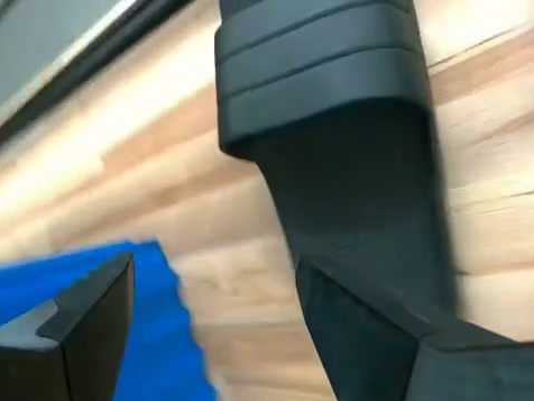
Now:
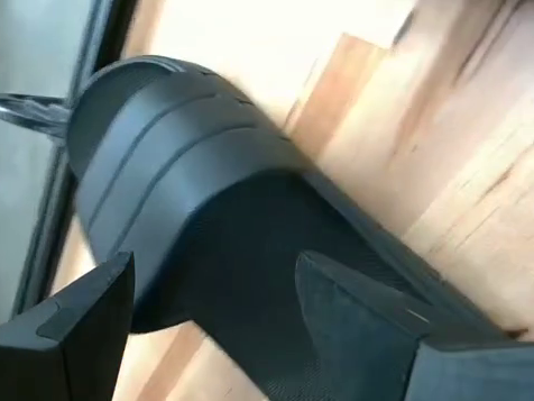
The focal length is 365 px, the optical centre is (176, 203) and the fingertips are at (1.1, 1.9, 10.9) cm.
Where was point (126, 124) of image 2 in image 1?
out of view
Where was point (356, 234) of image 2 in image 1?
[430, 174]
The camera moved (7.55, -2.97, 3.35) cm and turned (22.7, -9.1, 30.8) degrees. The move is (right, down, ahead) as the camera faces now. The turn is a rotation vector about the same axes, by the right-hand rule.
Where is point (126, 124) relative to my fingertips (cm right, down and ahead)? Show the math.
Match in image 1: out of view, so can't triangulate
Estimated depth ≈ 14.2 cm
Right of the camera = (x - centre x) * depth / focal length = (126 - 176) * 14.2 / 365 = -1.9 cm
Down from the camera = (y - centre y) * depth / focal length = (124 - 203) * 14.2 / 365 = -3.1 cm
From the fingertips = (right, down, depth) - fingertips = (-1.9, -3.1, 14.2) - (1.1, 1.9, 10.9) = (-3.0, -5.0, 3.3) cm
Would the fingertips close on that exact spot? no
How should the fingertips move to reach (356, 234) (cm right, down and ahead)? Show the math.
Match in image 1: (430, 174)
Lens distortion: small
Corrected for the turn = (430, 174) rotated by (-22.7, 9.1, -30.8) degrees = (497, 161)
Disparity in x = 497 - 356 = 141 px
Pixels from centre = 497 - 176 = 321 px
Depth = (focal length * move right - pixels from centre * move ahead) / disparity = (365 * 7.55 - 321 * 3.35) / 141 = (2755.75 - 1075.35) / 141 = 1680.4 / 141 = 11.9 cm
Right of the camera = (x - centre x) * depth / focal length = (356 - 176) * 11.9 / 365 = 5.9 cm
Down from the camera = (y - centre y) * depth / focal length = (234 - 203) * 11.9 / 365 = 1.0 cm
From the fingertips = (right, down, depth) - fingertips = (5.9, 1.0, 11.9) - (1.1, 1.9, 10.9) = (4.8, -0.9, 1.0) cm
Would the fingertips close on that exact spot? maybe
